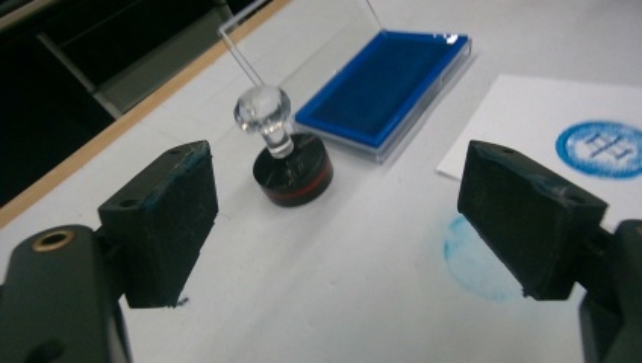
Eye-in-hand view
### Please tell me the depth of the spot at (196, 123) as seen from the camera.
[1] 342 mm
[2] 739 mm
1

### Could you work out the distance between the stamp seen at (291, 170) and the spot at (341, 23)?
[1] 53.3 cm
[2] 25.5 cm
2

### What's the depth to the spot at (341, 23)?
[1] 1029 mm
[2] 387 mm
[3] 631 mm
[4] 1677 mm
2

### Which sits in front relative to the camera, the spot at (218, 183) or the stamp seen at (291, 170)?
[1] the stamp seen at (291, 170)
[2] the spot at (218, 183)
1

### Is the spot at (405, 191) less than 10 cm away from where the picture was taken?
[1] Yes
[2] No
2

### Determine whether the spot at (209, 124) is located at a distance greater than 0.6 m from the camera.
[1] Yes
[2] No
2

